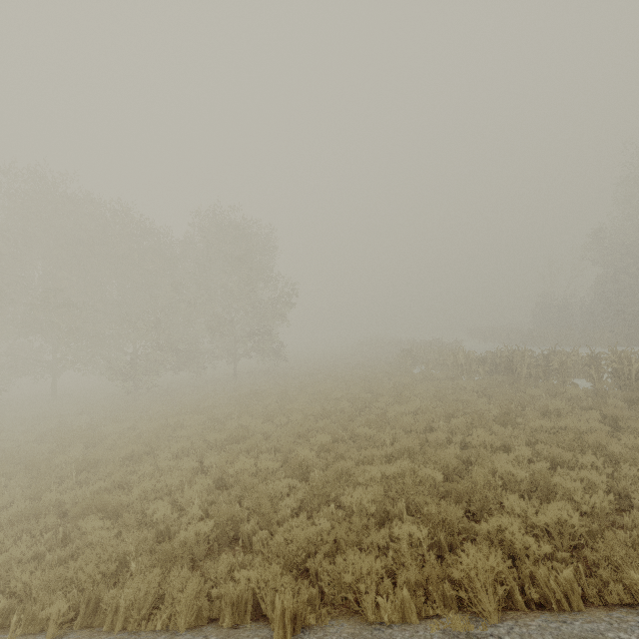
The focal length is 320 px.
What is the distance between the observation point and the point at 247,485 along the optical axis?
25.4 ft

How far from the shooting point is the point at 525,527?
16.8 feet

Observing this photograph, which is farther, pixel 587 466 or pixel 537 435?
pixel 537 435

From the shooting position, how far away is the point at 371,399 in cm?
1455

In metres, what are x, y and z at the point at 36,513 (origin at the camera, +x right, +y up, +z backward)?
(-6.62, -4.54, -7.47)

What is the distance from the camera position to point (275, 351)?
1094 inches

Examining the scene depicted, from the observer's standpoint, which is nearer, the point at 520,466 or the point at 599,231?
the point at 520,466

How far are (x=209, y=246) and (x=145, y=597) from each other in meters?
21.8

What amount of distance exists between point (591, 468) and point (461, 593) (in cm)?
508

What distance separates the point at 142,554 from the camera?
5.66 metres

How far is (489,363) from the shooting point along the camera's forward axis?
752 inches

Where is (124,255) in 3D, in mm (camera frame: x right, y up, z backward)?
(-13164, 4343, -21547)

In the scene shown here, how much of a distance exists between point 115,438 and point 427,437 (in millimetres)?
11243

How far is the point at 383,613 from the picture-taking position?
3758 millimetres

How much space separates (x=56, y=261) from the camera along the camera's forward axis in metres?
22.3

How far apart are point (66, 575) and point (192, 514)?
2.02m

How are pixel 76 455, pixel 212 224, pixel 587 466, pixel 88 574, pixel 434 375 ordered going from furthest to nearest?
pixel 212 224 > pixel 434 375 > pixel 76 455 > pixel 587 466 > pixel 88 574

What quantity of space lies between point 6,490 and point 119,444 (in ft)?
9.93

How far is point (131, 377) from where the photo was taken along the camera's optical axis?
20531mm

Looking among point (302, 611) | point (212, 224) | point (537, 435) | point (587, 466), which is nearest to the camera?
point (302, 611)
